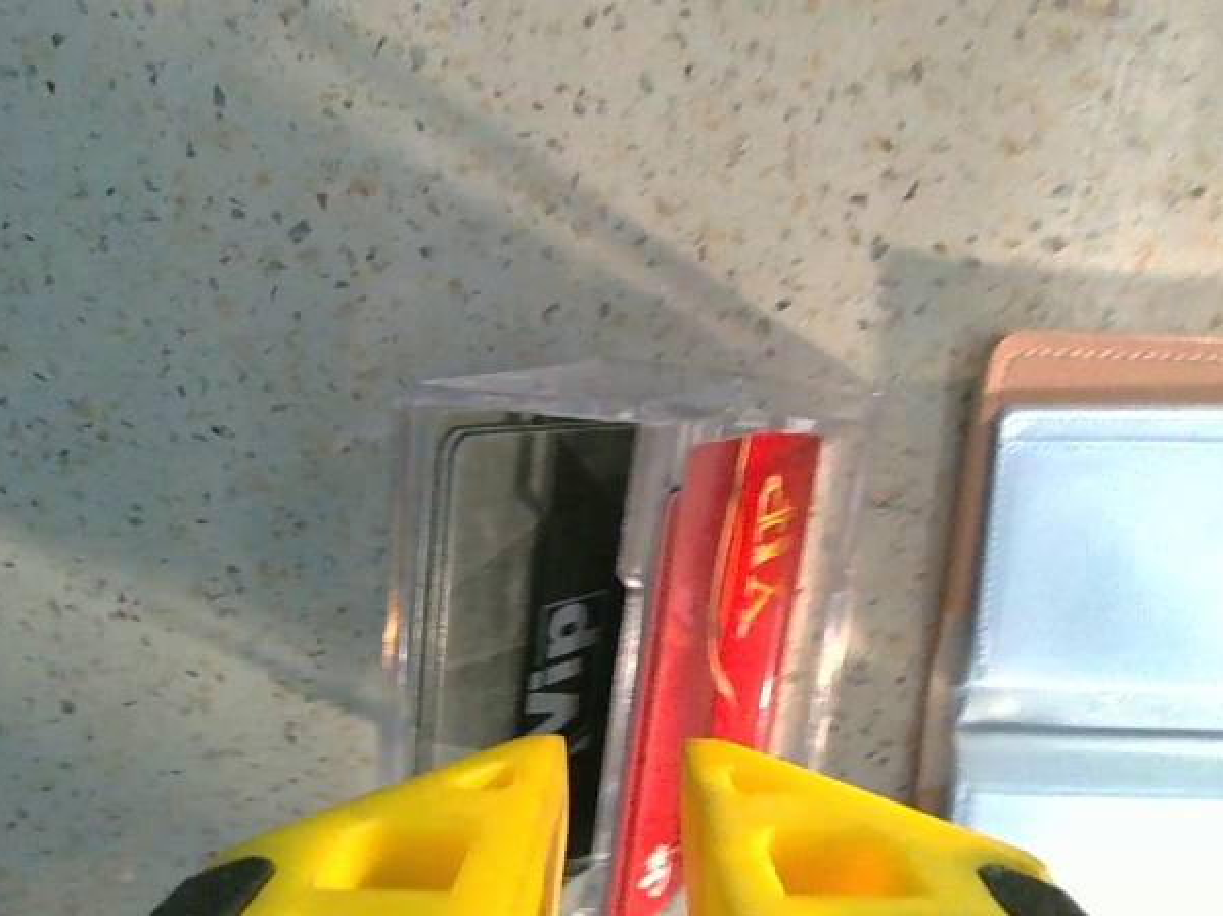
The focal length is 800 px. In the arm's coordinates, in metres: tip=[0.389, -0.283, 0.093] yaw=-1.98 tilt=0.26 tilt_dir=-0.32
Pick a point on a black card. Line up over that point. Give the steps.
Black card: pixel (573, 655)
Spot straight below the gripper: (627, 683)
Error right in the image ≈ -0.009 m
Error up in the image ≈ 0.001 m
Image right, in the arm's axes = (cos(yaw), sin(yaw)) = (cos(-1.98), sin(-1.98)) = (-0.398, -0.917)
Image up, in the arm's axes = (-sin(yaw), cos(yaw)) = (0.917, -0.398)
Move = error right × image right + error up × image up = -0.009 × (-0.398, -0.917) + 0.001 × (0.917, -0.398) = (0.004, 0.008) m
Target = tip + move = (0.389, -0.283) + (0.004, 0.008) = (0.393, -0.275) m
Distance to move = √(0.004² + 0.008²) = 0.009 m
Lined up before moving (within 0.02 m)? 0.009 < 0.02, so yes
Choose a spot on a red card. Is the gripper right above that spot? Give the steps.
Red card: pixel (745, 593)
Spot straight below the gripper: (627, 683)
Error right in the image ≈ 0.019 m
Error up in the image ≈ 0.006 m
Image right, in the arm's axes = (cos(yaw), sin(yaw)) = (cos(-1.98), sin(-1.98)) = (-0.398, -0.917)
Image up, in the arm's axes = (-sin(yaw), cos(yaw)) = (0.917, -0.398)
Move = error right × image right + error up × image up = 0.019 × (-0.398, -0.917) + 0.006 × (0.917, -0.398) = (-0.002, -0.020) m
Target = tip + move = (0.389, -0.283) + (-0.002, -0.020) = (0.387, -0.303) m
Distance to move = √((-0.002)² + (-0.020)²) = 0.02010 m
Lined up (within 0.02 m)? 0.02010 ≥ 0.02, so no
